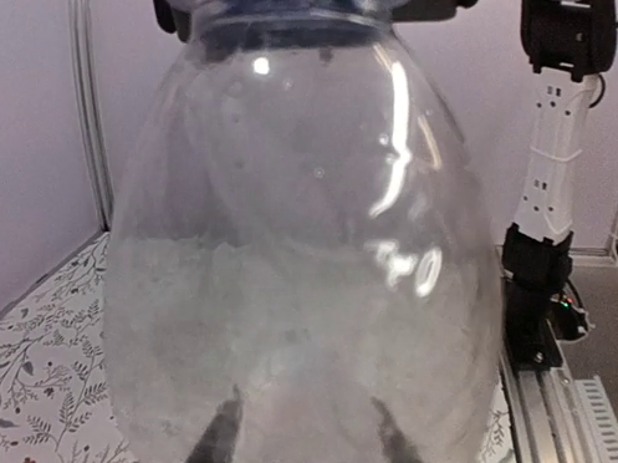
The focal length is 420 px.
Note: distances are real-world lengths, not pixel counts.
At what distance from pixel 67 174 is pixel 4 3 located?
1.134 feet

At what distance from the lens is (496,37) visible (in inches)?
22.36

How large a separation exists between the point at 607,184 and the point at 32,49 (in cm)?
103.0

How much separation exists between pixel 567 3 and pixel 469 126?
1.083ft

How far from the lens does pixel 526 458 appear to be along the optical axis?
343 millimetres

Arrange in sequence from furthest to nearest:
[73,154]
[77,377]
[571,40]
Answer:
[73,154]
[77,377]
[571,40]

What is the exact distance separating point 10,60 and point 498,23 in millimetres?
780

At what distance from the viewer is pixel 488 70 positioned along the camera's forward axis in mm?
593

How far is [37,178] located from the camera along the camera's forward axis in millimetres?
636

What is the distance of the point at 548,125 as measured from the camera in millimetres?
385

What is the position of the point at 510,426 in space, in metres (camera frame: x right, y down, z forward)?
(0.215, 0.211, 0.388)

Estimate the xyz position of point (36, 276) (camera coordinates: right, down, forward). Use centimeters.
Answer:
(-48.6, 8.8, 65.0)

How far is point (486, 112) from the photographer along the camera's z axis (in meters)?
0.626

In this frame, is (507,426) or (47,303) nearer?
(507,426)

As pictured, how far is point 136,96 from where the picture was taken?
28.42 inches

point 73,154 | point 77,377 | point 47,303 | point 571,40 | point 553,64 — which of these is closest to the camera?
point 571,40

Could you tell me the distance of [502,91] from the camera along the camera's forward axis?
60.4cm

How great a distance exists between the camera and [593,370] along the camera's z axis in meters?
0.435

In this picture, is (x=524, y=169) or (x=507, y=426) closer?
(x=507, y=426)

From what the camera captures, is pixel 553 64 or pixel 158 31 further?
pixel 158 31

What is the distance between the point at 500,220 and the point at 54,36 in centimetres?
87.5

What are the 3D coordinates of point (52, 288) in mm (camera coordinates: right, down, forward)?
(-423, 100, 612)

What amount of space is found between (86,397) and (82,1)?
0.686m
